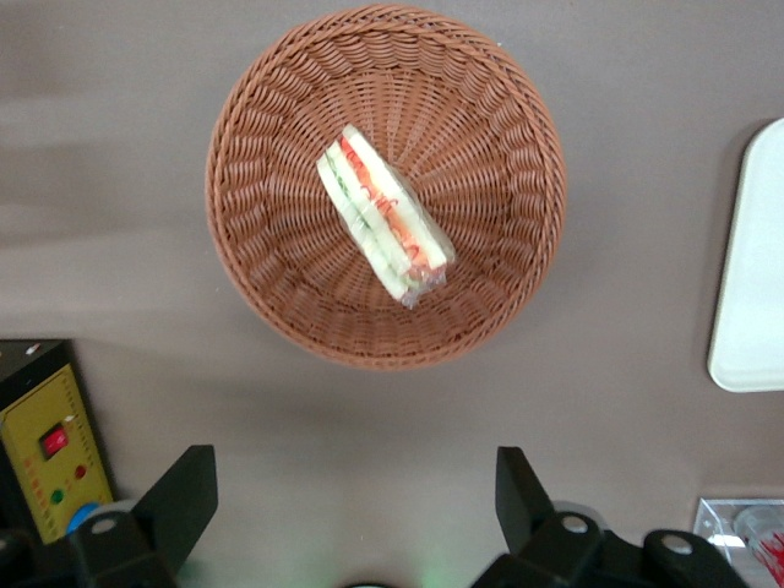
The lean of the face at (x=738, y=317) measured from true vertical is 89 degrees.
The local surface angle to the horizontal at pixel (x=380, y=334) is 58 degrees.
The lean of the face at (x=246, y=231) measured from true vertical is 30 degrees.
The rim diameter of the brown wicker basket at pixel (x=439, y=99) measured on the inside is 0.272m.
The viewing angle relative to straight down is 21 degrees.
